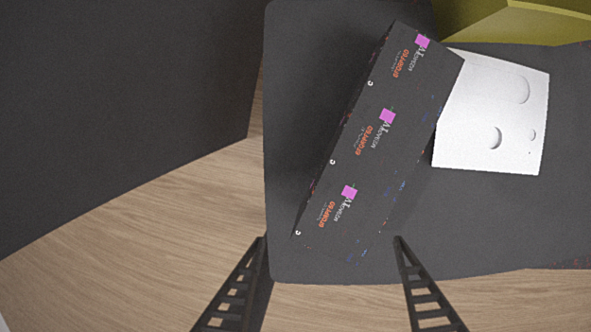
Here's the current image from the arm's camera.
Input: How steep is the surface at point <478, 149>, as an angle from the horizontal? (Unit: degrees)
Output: Approx. 0 deg
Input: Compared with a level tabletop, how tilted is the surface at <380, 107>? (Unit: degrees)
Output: Approx. 0 deg
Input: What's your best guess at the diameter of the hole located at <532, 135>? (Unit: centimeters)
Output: Approx. 1.6 centimetres
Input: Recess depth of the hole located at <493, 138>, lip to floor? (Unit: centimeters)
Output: Approx. 1.0 centimetres
